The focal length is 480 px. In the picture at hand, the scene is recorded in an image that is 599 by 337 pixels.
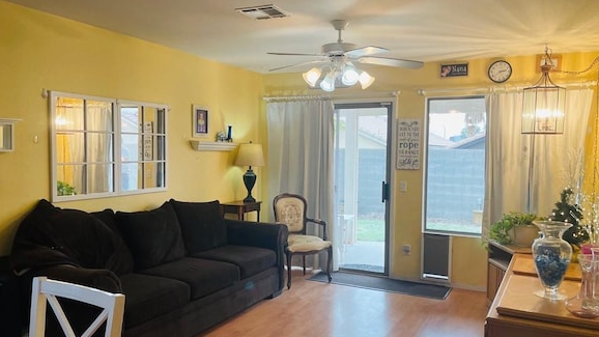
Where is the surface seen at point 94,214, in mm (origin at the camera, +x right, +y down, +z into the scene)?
(-1618, 361, 3795)

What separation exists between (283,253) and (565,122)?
2.99 meters

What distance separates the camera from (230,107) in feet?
18.3

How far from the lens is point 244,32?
401 cm

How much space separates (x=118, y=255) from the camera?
3.68m

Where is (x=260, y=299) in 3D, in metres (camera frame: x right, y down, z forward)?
(-0.36, 1.22, 4.47)

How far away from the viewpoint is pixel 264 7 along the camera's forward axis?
330 cm

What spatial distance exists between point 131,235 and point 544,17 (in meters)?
3.56

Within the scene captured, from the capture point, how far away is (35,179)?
11.5 feet

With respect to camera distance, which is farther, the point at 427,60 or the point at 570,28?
the point at 427,60

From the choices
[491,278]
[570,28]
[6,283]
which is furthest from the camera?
[491,278]

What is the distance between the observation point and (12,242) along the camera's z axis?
11.1 ft

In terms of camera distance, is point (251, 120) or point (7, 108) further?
point (251, 120)

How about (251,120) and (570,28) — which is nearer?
(570,28)

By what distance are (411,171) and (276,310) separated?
2152 millimetres

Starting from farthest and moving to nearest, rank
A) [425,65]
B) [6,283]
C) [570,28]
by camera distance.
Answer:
[425,65] → [570,28] → [6,283]

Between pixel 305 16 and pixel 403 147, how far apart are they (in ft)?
7.59

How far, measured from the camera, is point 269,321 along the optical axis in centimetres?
406

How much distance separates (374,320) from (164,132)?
2628mm

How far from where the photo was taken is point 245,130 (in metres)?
5.86

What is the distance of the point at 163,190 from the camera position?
15.3 ft

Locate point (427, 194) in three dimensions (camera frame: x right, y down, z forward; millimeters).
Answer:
(1429, 289, 5328)

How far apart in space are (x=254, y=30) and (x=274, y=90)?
7.00 feet
